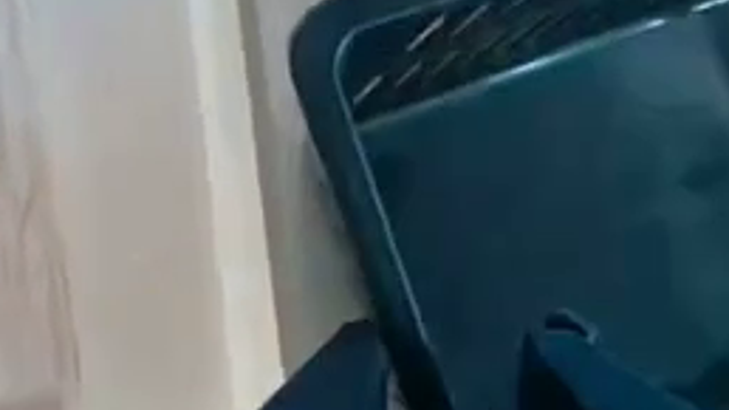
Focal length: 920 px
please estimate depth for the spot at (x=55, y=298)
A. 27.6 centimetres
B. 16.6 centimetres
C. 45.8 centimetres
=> A. 27.6 centimetres
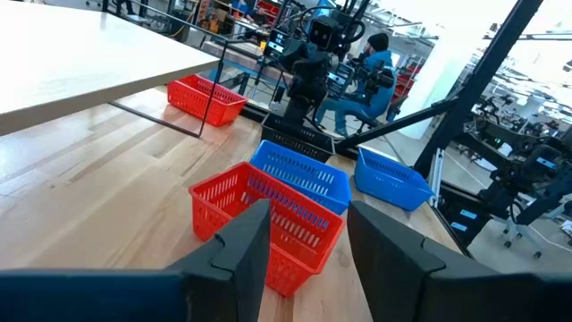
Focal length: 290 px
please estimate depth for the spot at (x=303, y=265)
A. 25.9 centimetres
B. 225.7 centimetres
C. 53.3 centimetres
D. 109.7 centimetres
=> A. 25.9 centimetres
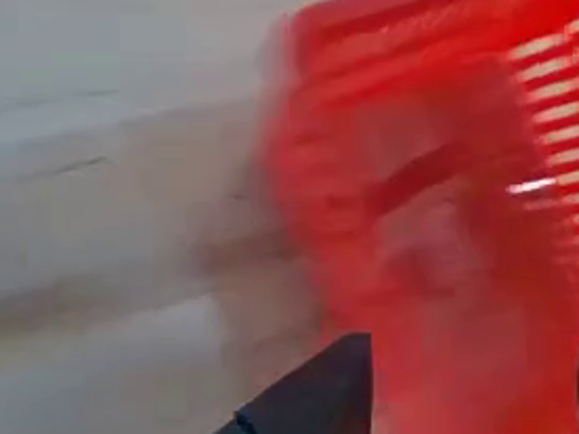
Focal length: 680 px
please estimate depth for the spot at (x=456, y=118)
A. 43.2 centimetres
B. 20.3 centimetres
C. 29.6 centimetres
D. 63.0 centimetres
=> B. 20.3 centimetres
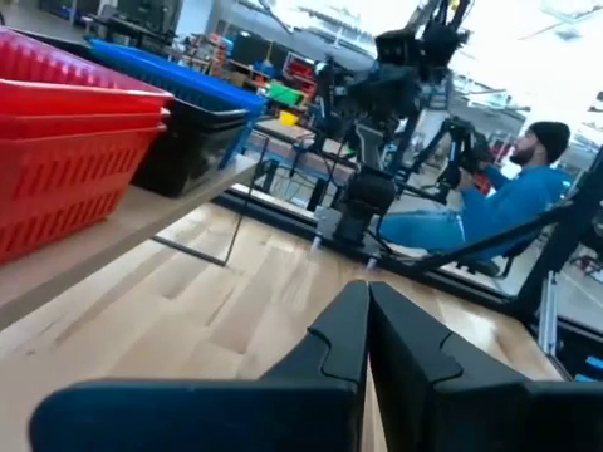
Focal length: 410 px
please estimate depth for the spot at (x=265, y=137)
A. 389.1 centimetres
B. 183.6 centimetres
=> B. 183.6 centimetres
